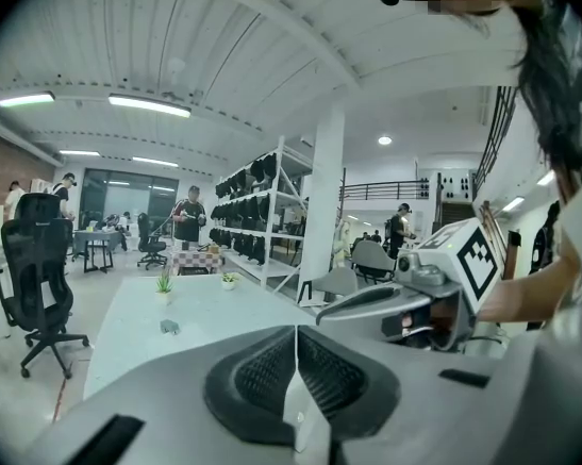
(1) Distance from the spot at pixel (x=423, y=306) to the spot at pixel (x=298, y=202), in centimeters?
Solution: 173.0
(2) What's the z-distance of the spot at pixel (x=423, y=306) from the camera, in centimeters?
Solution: 11.1
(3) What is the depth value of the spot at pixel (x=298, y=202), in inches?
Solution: 70.6
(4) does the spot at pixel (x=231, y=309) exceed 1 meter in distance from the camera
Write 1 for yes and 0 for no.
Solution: 0
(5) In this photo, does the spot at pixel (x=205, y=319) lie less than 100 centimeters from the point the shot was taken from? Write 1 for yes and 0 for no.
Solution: 1
